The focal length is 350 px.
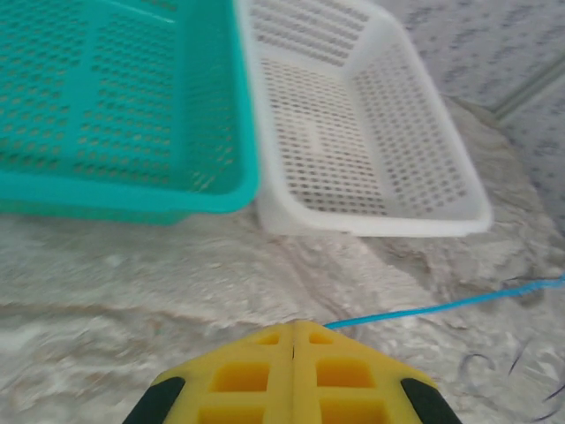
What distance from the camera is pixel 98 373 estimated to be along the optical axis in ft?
0.781

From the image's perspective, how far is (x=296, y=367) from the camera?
0.067 metres

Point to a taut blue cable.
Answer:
(441, 306)

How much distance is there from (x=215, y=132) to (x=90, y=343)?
0.612 feet

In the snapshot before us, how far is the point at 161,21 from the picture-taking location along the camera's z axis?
41.9 centimetres

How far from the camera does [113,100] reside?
0.339 metres

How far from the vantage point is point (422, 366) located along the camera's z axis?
36.2cm

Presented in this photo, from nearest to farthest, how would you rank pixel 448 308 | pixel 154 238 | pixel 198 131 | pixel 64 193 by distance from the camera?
1. pixel 64 193
2. pixel 154 238
3. pixel 198 131
4. pixel 448 308

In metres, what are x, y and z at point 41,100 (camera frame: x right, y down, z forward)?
(-0.219, -0.100, 0.305)

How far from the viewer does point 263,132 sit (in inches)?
10.28

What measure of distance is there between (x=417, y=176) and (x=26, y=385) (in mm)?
418

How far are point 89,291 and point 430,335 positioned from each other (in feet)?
1.129

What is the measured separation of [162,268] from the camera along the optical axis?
0.290 m

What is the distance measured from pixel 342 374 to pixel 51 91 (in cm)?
36.3

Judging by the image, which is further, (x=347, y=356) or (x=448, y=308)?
(x=448, y=308)

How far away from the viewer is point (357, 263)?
38.7 cm

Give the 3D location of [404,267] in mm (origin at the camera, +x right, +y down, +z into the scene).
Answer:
(143, 66, 419)

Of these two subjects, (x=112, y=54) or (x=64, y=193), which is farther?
(x=112, y=54)
